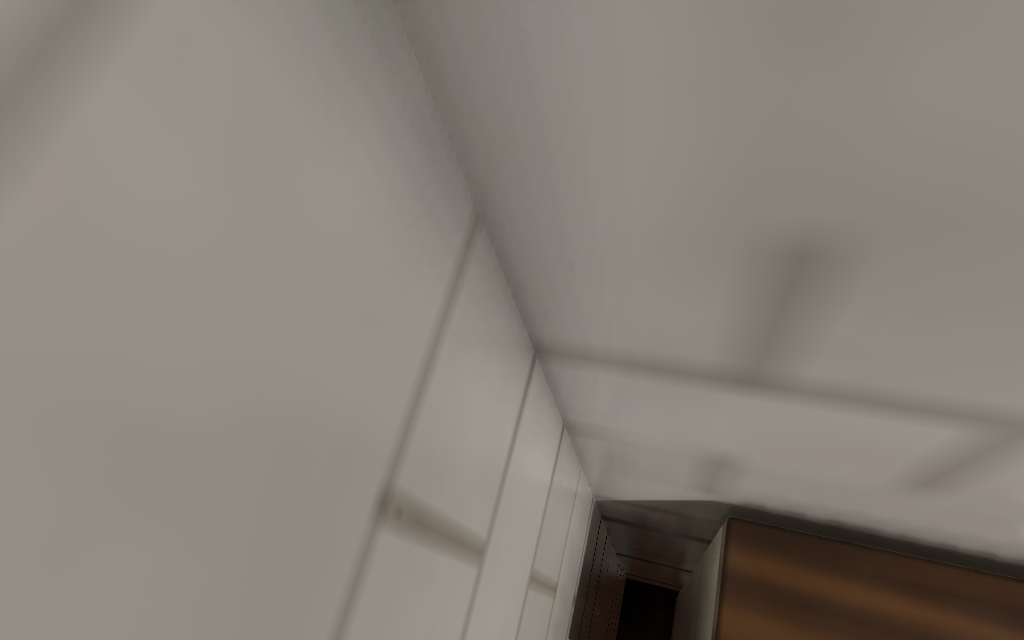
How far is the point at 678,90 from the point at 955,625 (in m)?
0.388

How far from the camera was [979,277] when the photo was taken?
14.3cm

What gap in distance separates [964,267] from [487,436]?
14.3cm

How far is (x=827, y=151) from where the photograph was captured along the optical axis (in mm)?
121

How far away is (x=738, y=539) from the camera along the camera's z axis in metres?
0.391

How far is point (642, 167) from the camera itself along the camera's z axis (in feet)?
0.455

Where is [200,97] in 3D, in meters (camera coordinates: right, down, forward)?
(-0.039, -0.028, 0.076)

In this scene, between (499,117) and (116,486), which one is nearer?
(116,486)

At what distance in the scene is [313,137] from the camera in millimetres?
98

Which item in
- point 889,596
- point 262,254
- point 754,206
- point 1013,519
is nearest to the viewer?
point 262,254

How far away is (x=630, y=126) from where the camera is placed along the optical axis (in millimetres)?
128

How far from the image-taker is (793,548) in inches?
15.04

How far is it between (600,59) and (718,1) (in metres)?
0.023

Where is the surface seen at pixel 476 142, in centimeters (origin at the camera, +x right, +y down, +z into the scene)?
(-0.9, -4.3, 14.5)

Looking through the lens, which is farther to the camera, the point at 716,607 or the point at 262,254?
the point at 716,607

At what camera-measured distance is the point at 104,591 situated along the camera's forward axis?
72mm

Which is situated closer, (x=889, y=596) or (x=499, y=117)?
(x=499, y=117)

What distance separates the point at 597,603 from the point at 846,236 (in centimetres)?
65.0

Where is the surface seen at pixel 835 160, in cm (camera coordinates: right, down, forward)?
(6.5, -3.2, 12.3)

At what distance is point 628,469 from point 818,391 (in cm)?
19.6

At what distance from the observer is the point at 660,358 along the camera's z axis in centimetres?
23.0

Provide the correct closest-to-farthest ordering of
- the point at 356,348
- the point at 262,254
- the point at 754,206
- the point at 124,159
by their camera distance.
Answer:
the point at 124,159, the point at 262,254, the point at 356,348, the point at 754,206

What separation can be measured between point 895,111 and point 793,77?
0.020 metres
